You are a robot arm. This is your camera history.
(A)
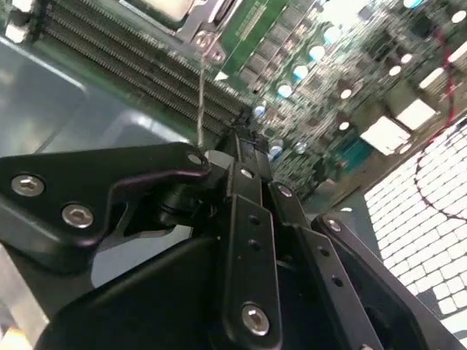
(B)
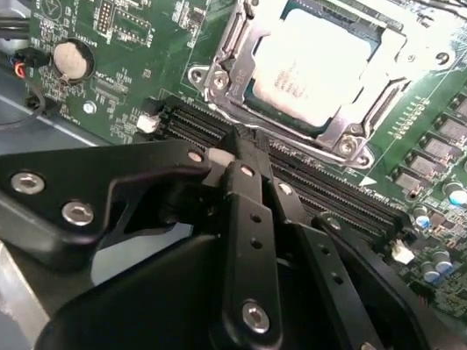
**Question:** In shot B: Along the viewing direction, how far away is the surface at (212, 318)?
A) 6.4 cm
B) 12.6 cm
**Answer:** A

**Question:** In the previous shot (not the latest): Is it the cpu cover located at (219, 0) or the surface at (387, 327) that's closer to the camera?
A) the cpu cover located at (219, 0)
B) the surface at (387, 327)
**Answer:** B

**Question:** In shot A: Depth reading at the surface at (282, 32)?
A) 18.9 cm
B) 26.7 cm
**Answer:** A

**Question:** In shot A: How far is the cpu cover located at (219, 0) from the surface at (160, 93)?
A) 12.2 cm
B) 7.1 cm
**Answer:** B

